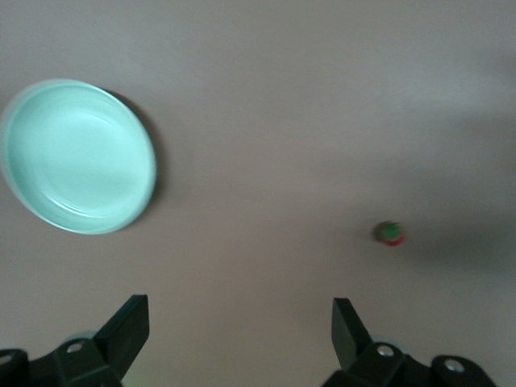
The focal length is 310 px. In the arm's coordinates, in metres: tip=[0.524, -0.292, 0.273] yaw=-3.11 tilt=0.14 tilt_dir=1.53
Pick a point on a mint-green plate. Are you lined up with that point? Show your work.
Mint-green plate: pixel (79, 161)
Going straight down, the gripper lands at: (254, 196)
Offset right in the picture ~ -0.238 m
Offset up in the picture ~ 0.054 m
Picture right, in the arm's axes = (cos(yaw), sin(yaw)) = (cos(-3.11), sin(-3.11)) = (-1.000, -0.032)
Picture up, in the arm's axes = (-sin(yaw), cos(yaw)) = (0.032, -1.000)
Move = offset right * picture right + offset up * picture up = -0.238 * (-1.000, -0.032) + 0.054 * (0.032, -1.000) = (0.240, -0.046) m
New position = tip + move = (0.524, -0.292) + (0.240, -0.046) = (0.764, -0.338) m
Length of the move = sqrt(0.240**2 + (-0.046)**2) = 0.244 m
Lined up (within 0.02 m)? 0.244 >= 0.02, so no
